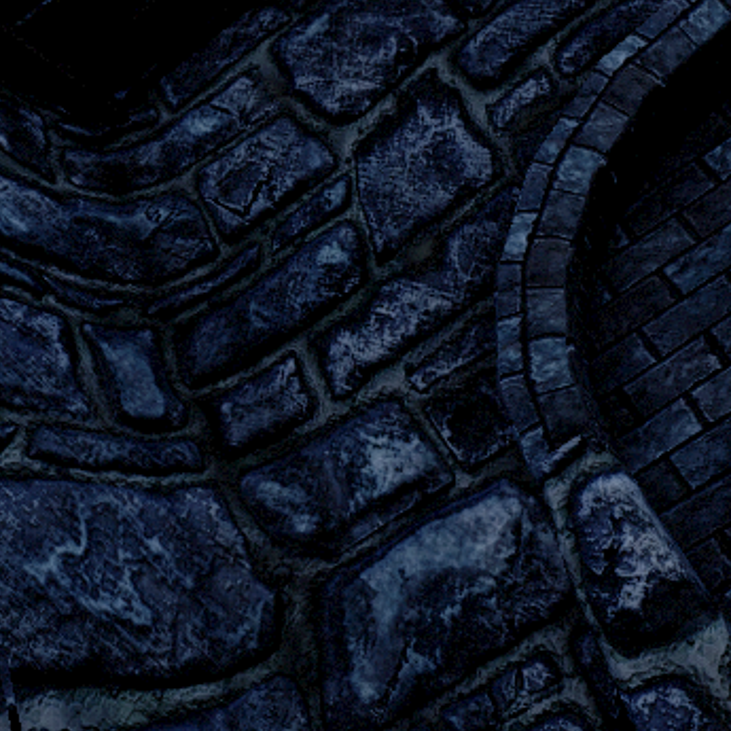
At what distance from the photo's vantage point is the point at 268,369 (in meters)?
3.38

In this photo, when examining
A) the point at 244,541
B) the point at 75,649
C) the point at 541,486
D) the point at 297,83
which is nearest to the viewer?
the point at 75,649

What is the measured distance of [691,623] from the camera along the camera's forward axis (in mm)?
2126

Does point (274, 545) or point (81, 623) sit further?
point (274, 545)

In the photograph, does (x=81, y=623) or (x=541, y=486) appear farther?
(x=541, y=486)

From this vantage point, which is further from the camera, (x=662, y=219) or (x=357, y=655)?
(x=662, y=219)

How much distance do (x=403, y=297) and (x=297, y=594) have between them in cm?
135

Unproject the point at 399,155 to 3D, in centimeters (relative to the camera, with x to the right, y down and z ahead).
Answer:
(18, -105, 331)

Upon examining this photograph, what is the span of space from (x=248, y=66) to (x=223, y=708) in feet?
10.5

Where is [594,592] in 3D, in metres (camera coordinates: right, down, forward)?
(0.79, 0.77, 2.26)

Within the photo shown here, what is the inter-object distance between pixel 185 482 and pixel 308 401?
24.3 inches

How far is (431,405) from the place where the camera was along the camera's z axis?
9.67 feet

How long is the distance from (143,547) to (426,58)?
2.59m

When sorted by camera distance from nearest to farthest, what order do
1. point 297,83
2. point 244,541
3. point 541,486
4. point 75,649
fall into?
point 75,649 → point 541,486 → point 244,541 → point 297,83

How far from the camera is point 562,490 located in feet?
8.16

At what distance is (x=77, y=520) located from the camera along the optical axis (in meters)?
2.53

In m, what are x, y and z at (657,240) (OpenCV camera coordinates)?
(1.44, -0.62, 3.12)

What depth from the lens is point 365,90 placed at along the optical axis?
3.50 metres

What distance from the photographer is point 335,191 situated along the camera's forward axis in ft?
11.3

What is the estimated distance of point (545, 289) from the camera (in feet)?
8.95

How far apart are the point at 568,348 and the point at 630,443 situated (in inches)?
26.6

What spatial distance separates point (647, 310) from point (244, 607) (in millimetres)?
2194

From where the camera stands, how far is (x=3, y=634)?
81.9 inches
